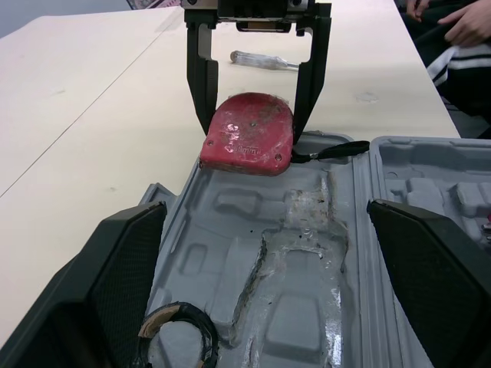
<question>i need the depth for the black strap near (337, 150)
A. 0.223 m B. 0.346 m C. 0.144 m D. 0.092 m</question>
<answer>A</answer>
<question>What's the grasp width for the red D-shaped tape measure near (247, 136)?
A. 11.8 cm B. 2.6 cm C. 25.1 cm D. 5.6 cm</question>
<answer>D</answer>
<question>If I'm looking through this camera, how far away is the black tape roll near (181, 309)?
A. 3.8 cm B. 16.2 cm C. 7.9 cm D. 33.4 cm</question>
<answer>B</answer>
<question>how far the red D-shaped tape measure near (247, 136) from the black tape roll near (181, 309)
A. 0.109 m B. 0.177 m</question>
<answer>A</answer>
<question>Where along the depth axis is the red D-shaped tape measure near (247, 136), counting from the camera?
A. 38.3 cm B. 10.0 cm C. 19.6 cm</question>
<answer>C</answer>
